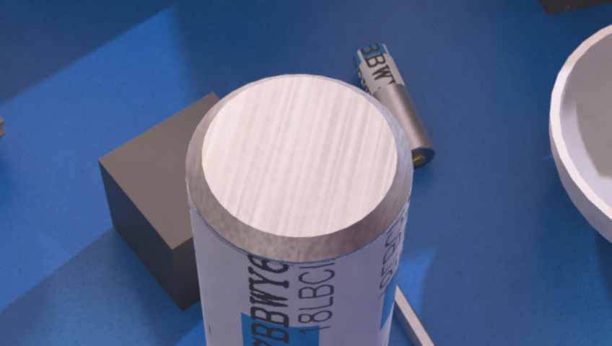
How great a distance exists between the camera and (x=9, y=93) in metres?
0.46

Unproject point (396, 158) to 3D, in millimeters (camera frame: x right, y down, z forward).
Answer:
(21, -3, 281)

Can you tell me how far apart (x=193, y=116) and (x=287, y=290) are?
0.437 ft

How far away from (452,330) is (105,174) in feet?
0.41

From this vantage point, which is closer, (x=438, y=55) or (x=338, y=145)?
(x=338, y=145)

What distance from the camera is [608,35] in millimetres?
425

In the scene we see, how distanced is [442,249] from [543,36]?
0.349 feet

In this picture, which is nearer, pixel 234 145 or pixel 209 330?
pixel 234 145

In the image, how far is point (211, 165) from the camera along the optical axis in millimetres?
279

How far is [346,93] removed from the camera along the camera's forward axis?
0.29 m

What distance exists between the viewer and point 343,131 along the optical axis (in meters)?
0.28

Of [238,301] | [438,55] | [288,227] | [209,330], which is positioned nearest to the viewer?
[288,227]

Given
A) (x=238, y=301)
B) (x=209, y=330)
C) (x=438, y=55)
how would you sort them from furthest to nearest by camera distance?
(x=438, y=55) > (x=209, y=330) > (x=238, y=301)

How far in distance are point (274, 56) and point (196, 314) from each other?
114mm

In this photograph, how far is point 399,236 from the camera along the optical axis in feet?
0.95

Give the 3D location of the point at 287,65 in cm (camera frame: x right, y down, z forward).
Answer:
(-0.7, -4.1, 46.7)

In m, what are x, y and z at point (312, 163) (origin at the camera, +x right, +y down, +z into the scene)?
(0.001, -0.002, 0.280)

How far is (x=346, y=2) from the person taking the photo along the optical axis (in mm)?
486

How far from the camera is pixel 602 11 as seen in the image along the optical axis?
485 millimetres

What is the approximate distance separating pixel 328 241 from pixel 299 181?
1.6 centimetres

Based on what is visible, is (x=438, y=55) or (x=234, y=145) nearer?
(x=234, y=145)

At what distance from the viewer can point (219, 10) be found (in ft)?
1.58

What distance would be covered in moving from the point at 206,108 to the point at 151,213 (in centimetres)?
4.4
